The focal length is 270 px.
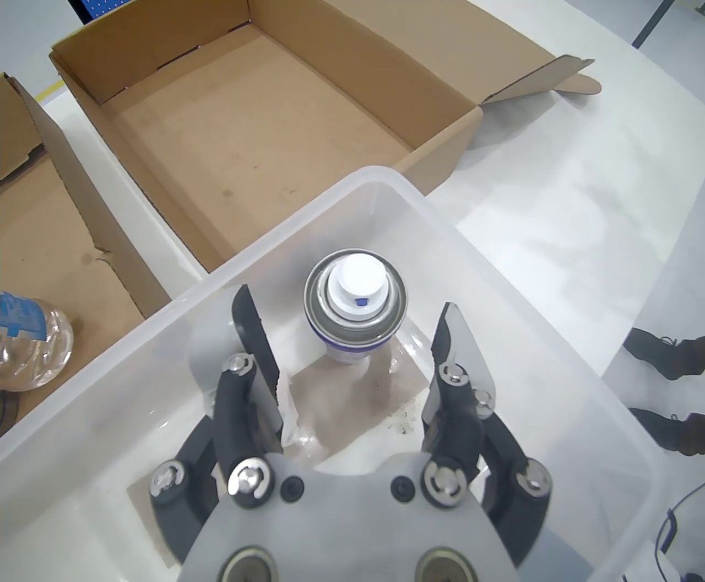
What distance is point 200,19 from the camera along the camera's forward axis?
0.260m

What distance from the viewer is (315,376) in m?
0.191

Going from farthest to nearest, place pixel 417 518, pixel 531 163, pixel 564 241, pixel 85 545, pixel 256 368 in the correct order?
pixel 531 163
pixel 564 241
pixel 85 545
pixel 256 368
pixel 417 518

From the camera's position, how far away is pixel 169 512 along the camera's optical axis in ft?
0.203

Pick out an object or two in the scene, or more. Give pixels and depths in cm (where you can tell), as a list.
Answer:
- clear plastic bin [470,270]
- spray can [355,314]: 9.3 cm

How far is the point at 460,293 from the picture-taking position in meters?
0.135

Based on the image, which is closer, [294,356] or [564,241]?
[294,356]

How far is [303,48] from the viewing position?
264mm

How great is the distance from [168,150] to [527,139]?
1.173 ft

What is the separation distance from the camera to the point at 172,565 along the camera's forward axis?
0.509 feet

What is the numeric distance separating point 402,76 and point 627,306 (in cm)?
27.5

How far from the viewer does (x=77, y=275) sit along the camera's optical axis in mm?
204

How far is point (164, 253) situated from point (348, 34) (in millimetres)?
246

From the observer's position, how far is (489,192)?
0.240 m

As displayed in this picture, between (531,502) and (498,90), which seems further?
(498,90)

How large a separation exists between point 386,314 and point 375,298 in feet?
0.035

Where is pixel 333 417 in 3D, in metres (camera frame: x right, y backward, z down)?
(-0.009, -0.183, 0.080)

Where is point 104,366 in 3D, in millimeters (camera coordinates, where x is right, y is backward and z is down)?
(-94, -98, 25)
